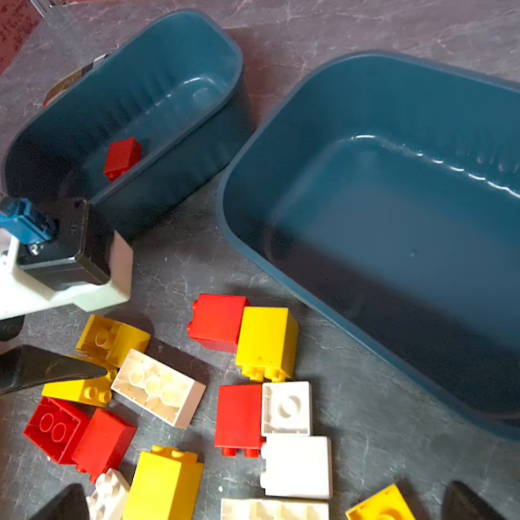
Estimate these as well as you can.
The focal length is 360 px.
- To measure how far the yellow brick at (169, 472) is from the gripper, holding the tape's zero end at the gripper, which way would the tape run as seen from the camera, left or right?
- left
- For 'the gripper does not have the yellow brick at (169, 472) on its ___ side' to be accurate in the camera view, which word goes in the blank, left or right?
- right
